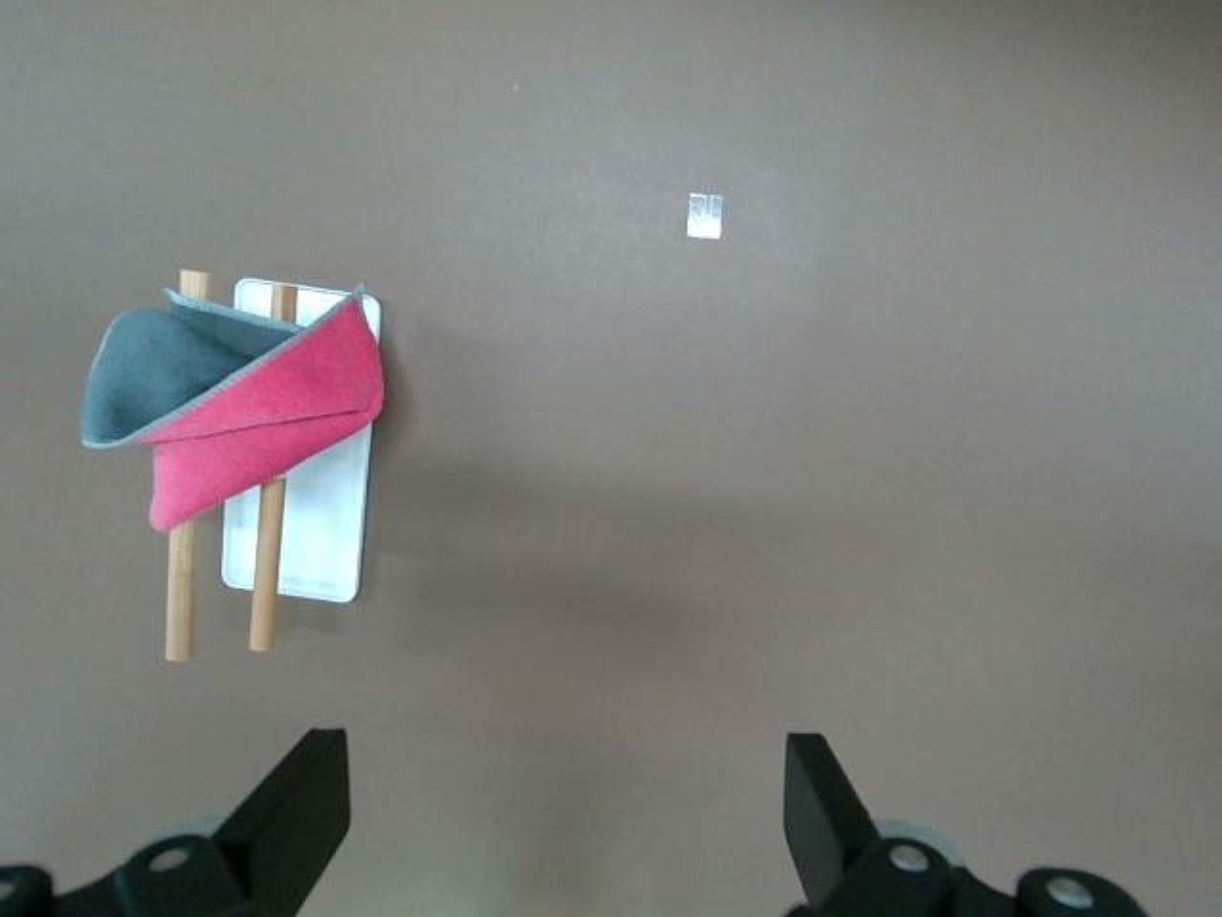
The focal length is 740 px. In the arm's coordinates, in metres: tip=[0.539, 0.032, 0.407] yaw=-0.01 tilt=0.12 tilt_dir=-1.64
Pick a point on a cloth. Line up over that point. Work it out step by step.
Cloth: pixel (235, 396)
Going straight down, the gripper lands at: (607, 433)
Error right in the image ≈ -0.211 m
Error up in the image ≈ 0.049 m
Image right, in the arm's axes = (cos(yaw), sin(yaw)) = (cos(-0.01), sin(-0.01)) = (1.000, -0.010)
Image up, in the arm's axes = (-sin(yaw), cos(yaw)) = (0.010, 1.000)
Move = error right * image right + error up * image up = -0.211 * (1.000, -0.010) + 0.049 * (0.010, 1.000) = (-0.211, 0.051) m
Goal = tip + move = (0.539, 0.032) + (-0.211, 0.051) = (0.328, 0.083) m
Distance to move = sqrt((-0.211)^2 + 0.051^2) = 0.217 m
Lined up before the move (within 0.02 m)? 0.217 >= 0.02, so no
